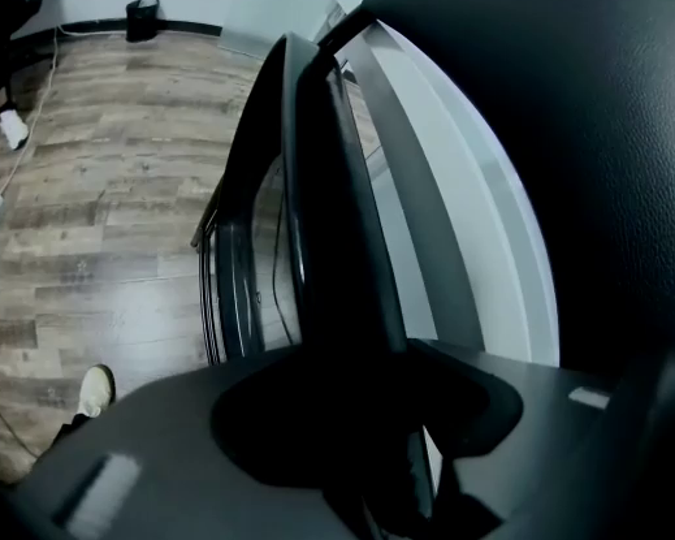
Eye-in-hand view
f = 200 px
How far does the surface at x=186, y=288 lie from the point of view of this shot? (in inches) 23.6 inches
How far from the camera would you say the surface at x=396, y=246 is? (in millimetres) 887 millimetres
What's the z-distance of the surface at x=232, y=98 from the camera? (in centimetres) 78.0 centimetres
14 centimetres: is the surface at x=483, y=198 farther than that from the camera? No
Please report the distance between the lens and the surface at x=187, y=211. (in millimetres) 636 millimetres
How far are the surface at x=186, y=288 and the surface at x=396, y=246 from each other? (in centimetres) 85.5 centimetres
